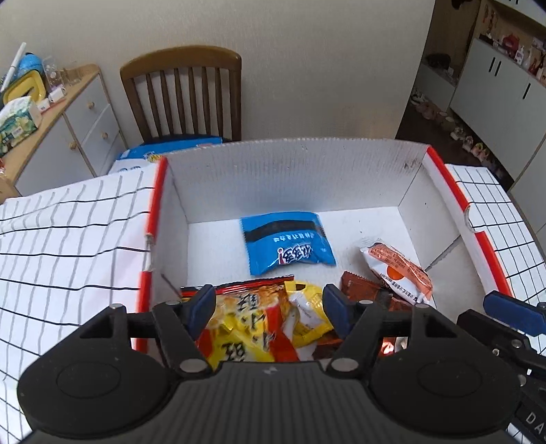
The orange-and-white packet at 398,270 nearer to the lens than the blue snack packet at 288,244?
yes

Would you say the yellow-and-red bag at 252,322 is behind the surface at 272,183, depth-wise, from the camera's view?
no

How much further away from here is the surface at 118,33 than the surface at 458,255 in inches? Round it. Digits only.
15

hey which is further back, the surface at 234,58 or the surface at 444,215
surface at 234,58

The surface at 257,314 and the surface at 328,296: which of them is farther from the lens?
surface at 257,314

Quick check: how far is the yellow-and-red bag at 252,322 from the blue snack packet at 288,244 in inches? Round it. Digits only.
4

